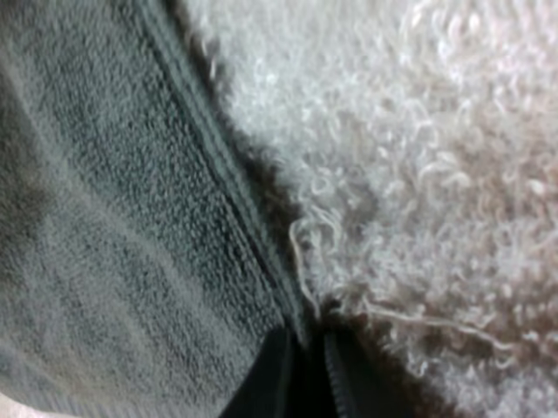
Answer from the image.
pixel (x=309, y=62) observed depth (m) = 0.103
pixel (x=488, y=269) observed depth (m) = 0.095
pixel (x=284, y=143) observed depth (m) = 0.109
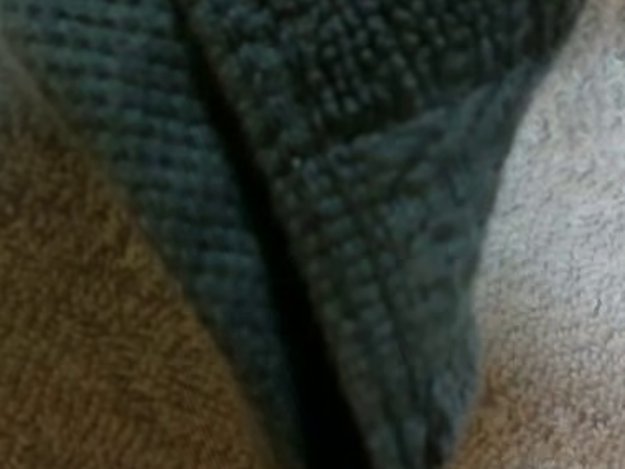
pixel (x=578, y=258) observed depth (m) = 0.176
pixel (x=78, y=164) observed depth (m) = 0.139
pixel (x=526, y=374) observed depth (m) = 0.176
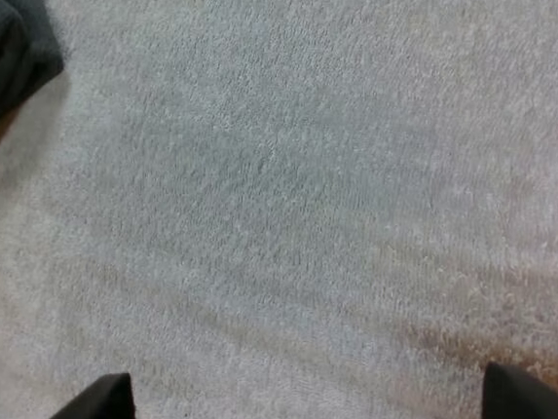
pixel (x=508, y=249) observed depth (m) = 0.290
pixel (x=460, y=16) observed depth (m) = 0.325
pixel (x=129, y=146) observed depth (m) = 0.414
